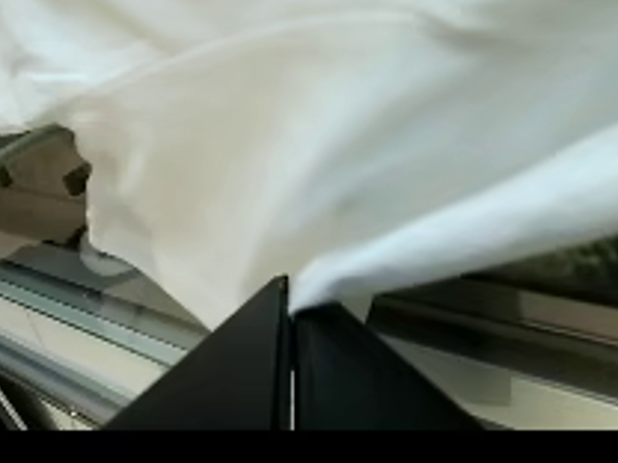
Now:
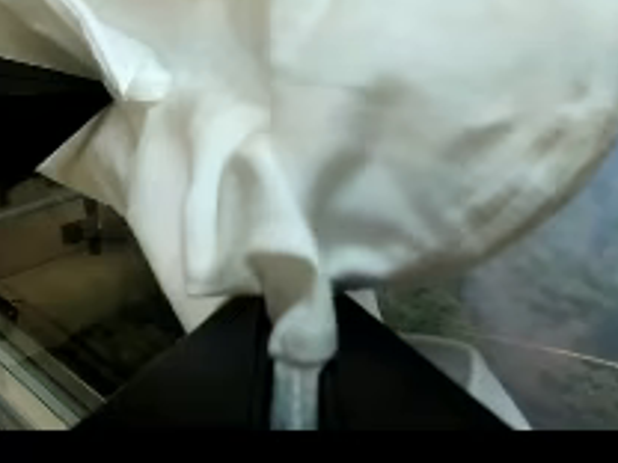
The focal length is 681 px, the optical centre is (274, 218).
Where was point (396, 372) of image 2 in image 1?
on the gripper
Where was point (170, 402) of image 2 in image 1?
on the gripper
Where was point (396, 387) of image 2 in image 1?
on the gripper
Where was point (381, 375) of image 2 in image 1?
on the gripper
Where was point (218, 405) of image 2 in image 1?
on the gripper
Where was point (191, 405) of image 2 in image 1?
on the gripper
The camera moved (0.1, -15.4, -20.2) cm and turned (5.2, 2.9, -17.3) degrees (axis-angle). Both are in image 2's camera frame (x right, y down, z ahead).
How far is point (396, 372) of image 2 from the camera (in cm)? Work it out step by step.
In image 1: it moves with the camera, so can't triangulate
Estimated depth ≈ 11.3 cm
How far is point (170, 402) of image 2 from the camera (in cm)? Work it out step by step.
In image 1: it moves with the camera, so can't triangulate
Estimated depth ≈ 10.4 cm
